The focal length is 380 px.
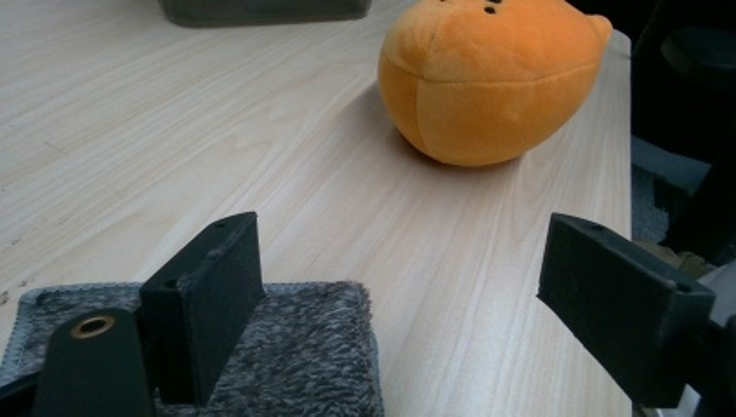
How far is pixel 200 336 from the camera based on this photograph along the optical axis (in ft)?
0.221

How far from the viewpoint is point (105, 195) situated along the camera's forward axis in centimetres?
20.0

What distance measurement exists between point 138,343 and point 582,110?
380 millimetres

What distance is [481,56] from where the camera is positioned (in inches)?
7.30

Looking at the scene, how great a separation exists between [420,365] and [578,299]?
0.100m

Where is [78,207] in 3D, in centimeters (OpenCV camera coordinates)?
(-14.9, -0.1, 19.2)

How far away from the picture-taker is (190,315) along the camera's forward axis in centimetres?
6.4

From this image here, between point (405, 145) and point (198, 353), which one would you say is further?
point (405, 145)

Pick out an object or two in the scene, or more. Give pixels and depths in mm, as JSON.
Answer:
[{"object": "grey cloth", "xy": [297, 365], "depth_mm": 136}, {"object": "orange plush toy", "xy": [490, 79], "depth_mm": 189}]

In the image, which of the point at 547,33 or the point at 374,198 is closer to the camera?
the point at 547,33

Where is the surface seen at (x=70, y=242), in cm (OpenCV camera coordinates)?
(-14.3, 1.6, 17.9)

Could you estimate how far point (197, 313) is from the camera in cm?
6.6

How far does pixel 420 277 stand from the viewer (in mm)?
198

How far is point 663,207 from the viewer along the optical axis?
4.283ft

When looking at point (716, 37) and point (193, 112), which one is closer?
point (193, 112)

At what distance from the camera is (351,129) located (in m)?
0.268

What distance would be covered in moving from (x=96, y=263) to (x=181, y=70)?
0.553ft

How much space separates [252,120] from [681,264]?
1.381 ft
